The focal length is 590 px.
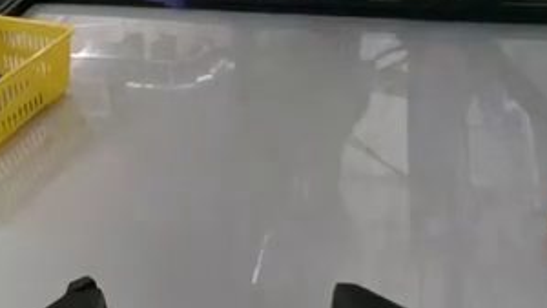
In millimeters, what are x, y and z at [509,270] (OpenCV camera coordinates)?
(135, 69, 369)

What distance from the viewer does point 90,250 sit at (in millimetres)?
372

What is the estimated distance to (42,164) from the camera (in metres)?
0.446

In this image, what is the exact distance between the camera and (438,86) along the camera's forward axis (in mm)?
538

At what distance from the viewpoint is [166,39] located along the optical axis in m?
0.618

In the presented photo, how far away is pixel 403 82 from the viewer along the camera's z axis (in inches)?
21.41

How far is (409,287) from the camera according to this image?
0.356 metres

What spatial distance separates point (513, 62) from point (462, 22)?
87 mm

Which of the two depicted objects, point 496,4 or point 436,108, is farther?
point 496,4

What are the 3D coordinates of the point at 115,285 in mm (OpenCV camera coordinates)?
(-97, 81, 349)

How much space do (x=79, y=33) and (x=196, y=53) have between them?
14.6 cm

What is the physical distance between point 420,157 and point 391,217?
0.071 meters

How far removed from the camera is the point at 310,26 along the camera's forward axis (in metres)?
0.635

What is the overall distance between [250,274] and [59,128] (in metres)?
0.232

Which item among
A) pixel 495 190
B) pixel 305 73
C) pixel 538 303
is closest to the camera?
pixel 538 303

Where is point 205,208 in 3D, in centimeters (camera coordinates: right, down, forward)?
(-4.8, 3.8, 40.7)

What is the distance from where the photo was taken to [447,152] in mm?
462

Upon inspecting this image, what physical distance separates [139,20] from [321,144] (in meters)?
0.300

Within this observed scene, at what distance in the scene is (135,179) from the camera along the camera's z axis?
433 mm

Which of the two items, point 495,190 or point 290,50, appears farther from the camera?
point 290,50

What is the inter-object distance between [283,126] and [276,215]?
10.7 centimetres

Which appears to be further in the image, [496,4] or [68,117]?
[496,4]

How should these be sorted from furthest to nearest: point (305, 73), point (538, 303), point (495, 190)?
point (305, 73)
point (495, 190)
point (538, 303)
